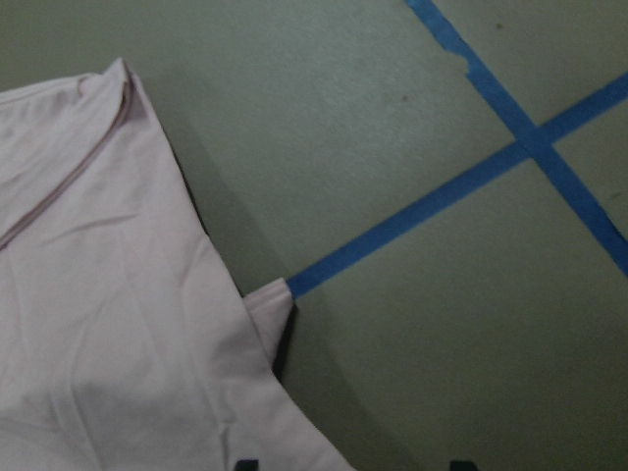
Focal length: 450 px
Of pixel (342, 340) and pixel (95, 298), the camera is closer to pixel (342, 340).
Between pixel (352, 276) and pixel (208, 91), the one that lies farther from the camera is pixel (208, 91).
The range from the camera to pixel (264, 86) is 23.9 cm.
